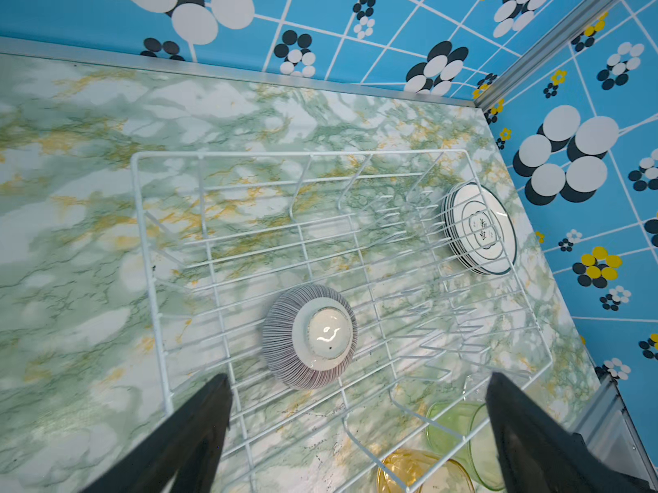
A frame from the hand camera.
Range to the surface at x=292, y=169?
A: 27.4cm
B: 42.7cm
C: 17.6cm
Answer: B
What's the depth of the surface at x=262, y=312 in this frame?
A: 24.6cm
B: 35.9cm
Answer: B
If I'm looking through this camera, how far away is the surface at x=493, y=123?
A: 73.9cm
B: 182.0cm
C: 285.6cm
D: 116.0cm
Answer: A
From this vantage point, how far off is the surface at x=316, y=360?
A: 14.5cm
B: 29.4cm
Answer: B
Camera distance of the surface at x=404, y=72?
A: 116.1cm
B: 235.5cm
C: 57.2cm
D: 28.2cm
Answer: C
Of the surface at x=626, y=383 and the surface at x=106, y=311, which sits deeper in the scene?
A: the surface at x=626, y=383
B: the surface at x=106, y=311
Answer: A
